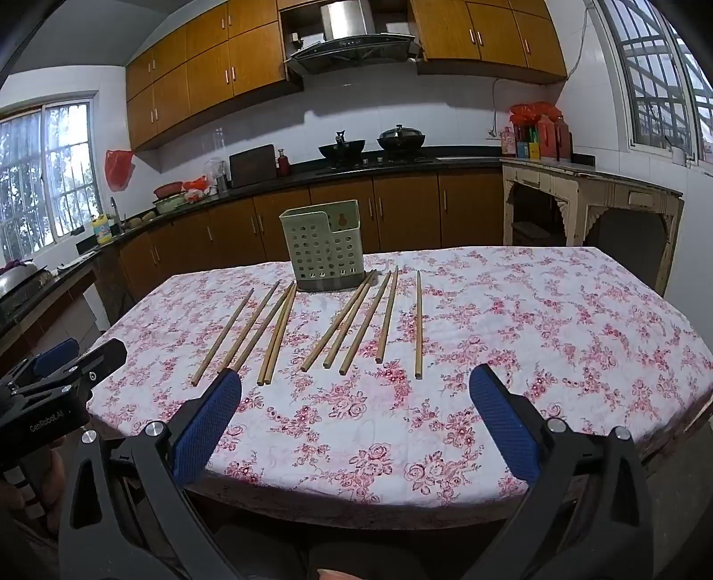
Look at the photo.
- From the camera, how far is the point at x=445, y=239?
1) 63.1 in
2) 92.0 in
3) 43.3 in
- 1
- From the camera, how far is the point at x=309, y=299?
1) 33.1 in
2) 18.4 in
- 2
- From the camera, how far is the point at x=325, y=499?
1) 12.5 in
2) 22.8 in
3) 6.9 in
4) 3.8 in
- 3
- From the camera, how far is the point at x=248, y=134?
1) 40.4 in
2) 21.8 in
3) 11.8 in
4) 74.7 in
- 4
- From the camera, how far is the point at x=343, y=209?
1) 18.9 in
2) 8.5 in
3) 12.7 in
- 1
